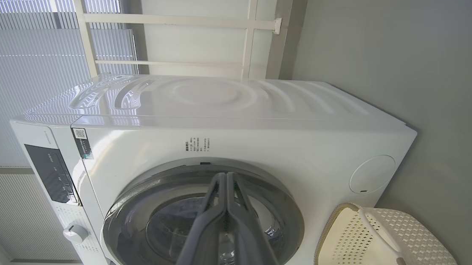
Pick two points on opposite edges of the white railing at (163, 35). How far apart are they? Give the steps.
Physical span ≈ 80.7 cm
Edge pixels: (80, 35), (253, 35)
Apparent span = 253 − 80 = 173 px
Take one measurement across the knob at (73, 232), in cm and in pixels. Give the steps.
Physical span ≈ 5.0 cm
Edge pixels: (65, 228), (84, 238)
Apparent span = √((84 − 65)² + (238 − 228)²) = 21 px
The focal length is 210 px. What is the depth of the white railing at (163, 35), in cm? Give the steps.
Depth = focal length × physical span / apparent span = 210 × 80.7 / 173 = 98.0 cm
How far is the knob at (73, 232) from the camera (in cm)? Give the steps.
Depth = focal length × physical span / apparent span = 210 × 5.0 / 21 = 50.0 cm
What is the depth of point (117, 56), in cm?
108.0
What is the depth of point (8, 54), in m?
1.04
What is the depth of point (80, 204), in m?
0.44
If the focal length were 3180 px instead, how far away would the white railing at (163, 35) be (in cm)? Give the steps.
Depth = focal length × physical span / apparent span = 3180 × 80.7 / 173 = 1483.4 cm
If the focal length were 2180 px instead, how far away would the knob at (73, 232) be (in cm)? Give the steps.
Depth = focal length × physical span / apparent span = 2180 × 5.0 / 21 = 519.0 cm
